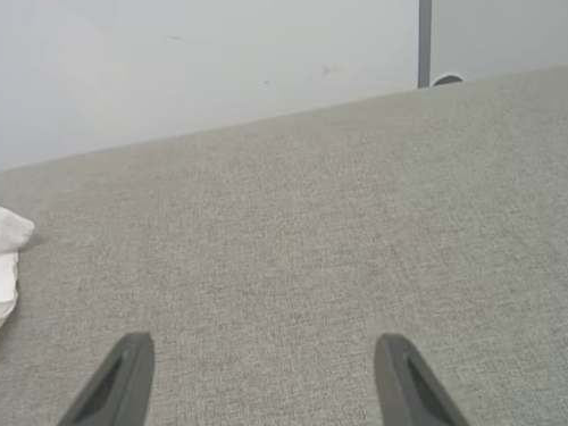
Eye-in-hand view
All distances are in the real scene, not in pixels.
how far apart pixel <364, 107> and pixel <519, 224>
Reply in plain English.
Answer: I get 0.175 metres.
how far apart pixel <86, 66> and pixel <188, 220>
Reply in plain English.
Answer: I get 0.335 metres.
how far apart pixel <543, 219> and pixel <436, 145>
Reply in plain English.
Answer: I get 0.090 metres.
From where this photo was taken, how far away is pixel <364, 107>? Reply in plain English.
Answer: About 0.425 metres.
How far is pixel <436, 145> from me, looking through this camera? Reply in plain English.
Answer: Estimated at 0.353 metres.
So is pixel <543, 219> further from the camera than 0.1 metres, would you say? Return a boolean.
Answer: true
